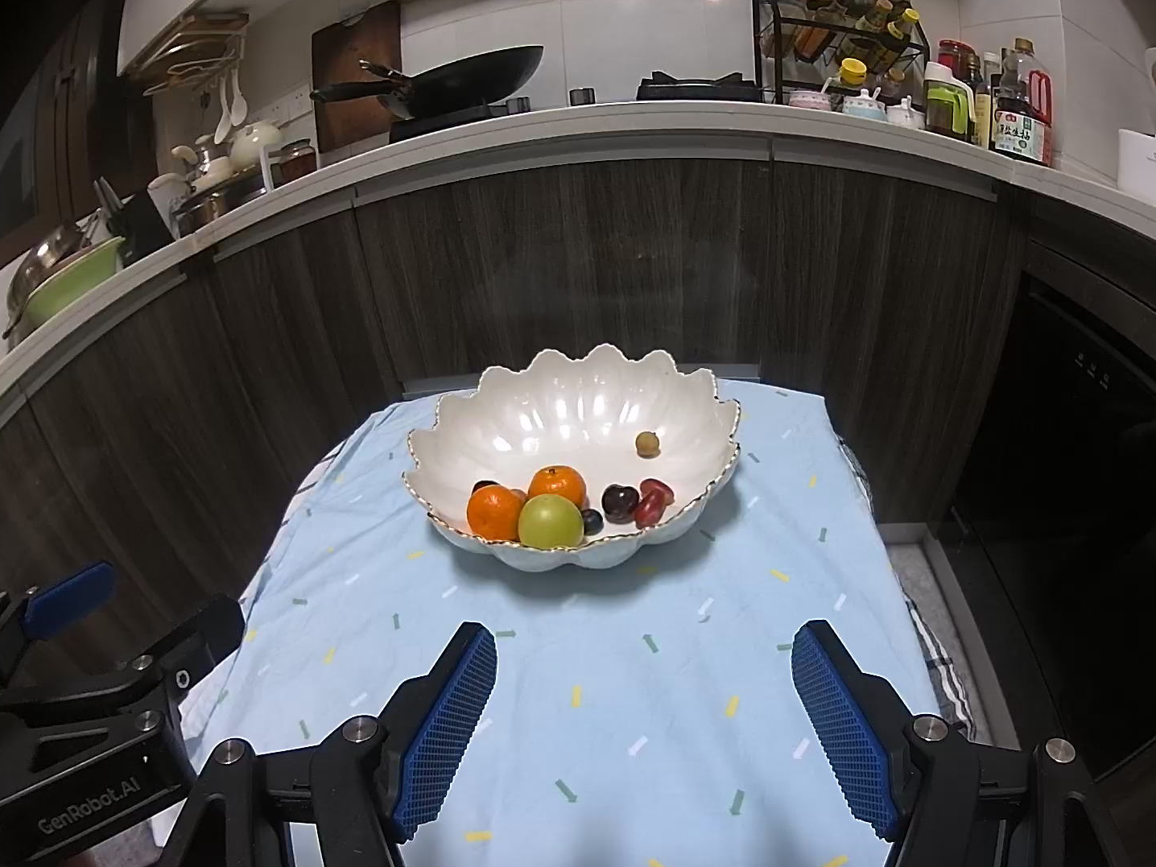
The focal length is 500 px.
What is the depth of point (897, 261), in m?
0.590
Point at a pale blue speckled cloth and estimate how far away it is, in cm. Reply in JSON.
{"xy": [646, 819], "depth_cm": 22.7}
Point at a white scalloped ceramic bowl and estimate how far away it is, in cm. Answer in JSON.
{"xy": [580, 415], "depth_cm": 50.6}
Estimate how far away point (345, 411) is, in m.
0.790
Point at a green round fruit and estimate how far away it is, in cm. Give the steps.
Location: (548, 517)
Endpoints: (518, 521), (582, 521)
Span in the image = 582 - 518 = 64 px
Actual span ≈ 4.6 cm
Distance = focal length · actual span / span in the image = 500 · 4.6 / 64 = 35.9 cm
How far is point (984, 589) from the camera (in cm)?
71.0
